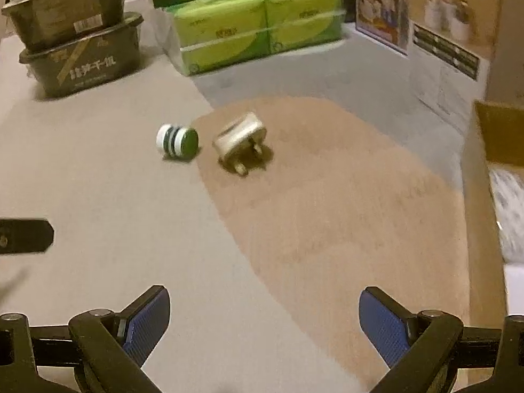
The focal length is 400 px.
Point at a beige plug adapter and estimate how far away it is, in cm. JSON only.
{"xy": [240, 144], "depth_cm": 35.4}
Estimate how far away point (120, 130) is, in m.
0.447
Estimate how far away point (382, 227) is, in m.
0.298
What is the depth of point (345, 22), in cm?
65.8
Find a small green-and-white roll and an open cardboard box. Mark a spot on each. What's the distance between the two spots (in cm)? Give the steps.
Small green-and-white roll: pixel (176, 142), depth: about 37.3 cm
Open cardboard box: pixel (485, 170), depth: about 24.0 cm
Difference across the image: about 23.5 cm
Depth difference = 37.3 - 24.0 = 13.3 cm
Straight-line distance = sqrt(difference across the image^2 + depth difference^2) = sqrt(23.5^2 + 13.3^2) = 27.0 cm
